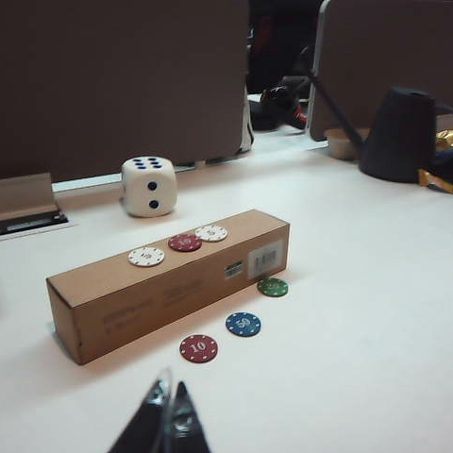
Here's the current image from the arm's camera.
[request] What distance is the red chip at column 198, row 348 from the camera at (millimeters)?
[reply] 428 mm
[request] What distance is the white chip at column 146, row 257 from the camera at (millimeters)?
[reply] 456 mm
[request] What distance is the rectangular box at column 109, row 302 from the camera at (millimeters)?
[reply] 402 mm
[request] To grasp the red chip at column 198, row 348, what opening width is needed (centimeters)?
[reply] 3.7 cm
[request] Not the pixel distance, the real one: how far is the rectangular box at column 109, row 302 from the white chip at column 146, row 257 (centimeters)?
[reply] 7.2 cm
